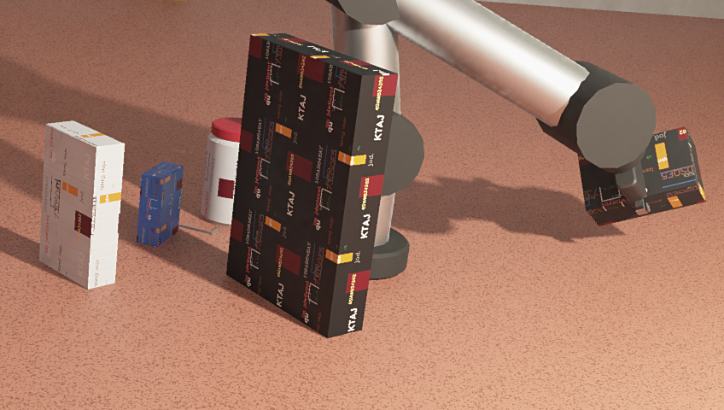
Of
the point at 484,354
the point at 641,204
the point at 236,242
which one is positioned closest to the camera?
the point at 484,354

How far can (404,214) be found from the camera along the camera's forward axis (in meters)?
1.728

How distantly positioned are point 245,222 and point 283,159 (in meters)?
0.109

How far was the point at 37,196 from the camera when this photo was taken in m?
1.601

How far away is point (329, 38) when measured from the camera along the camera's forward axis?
299.4cm

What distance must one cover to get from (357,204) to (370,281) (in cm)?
23.3

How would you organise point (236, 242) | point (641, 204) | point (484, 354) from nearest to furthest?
point (484, 354) → point (236, 242) → point (641, 204)

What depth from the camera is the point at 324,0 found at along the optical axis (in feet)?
11.727

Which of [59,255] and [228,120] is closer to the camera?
[59,255]

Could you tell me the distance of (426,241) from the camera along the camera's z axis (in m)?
1.631

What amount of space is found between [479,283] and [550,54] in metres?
0.311

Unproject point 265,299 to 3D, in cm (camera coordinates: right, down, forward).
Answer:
(-11.1, 10.9, 136.6)

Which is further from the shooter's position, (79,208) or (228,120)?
(228,120)

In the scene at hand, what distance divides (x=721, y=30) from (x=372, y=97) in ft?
10.421

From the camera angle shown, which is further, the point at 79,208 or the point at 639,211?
the point at 639,211

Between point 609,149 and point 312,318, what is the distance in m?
0.394

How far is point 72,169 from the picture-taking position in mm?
1313

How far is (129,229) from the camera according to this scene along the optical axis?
152.6cm

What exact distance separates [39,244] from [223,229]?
24.7 cm

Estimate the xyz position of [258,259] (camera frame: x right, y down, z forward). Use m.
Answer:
(-0.120, 0.063, 1.368)

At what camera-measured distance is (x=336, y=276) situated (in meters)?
1.266

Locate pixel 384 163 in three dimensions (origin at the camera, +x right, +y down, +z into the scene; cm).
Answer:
(2.4, -4.4, 125.9)

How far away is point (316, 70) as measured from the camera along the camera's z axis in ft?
4.102
